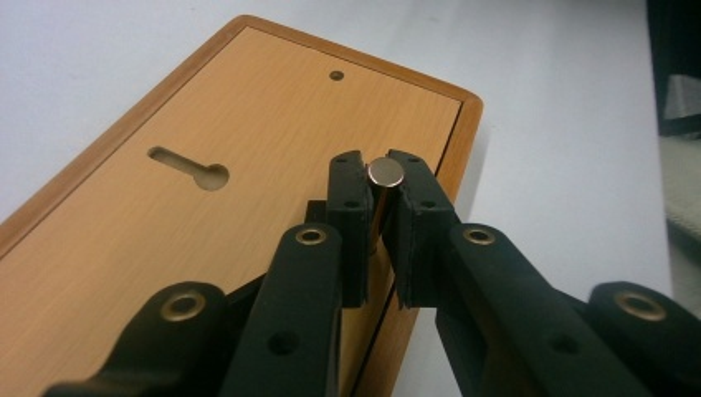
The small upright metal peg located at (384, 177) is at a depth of 9.3 cm.
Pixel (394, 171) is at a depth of 9.4 cm.
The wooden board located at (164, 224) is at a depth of 11.1 cm.
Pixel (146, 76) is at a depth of 17.2 cm.
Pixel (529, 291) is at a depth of 5.9 cm.
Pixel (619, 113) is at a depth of 18.9 cm.
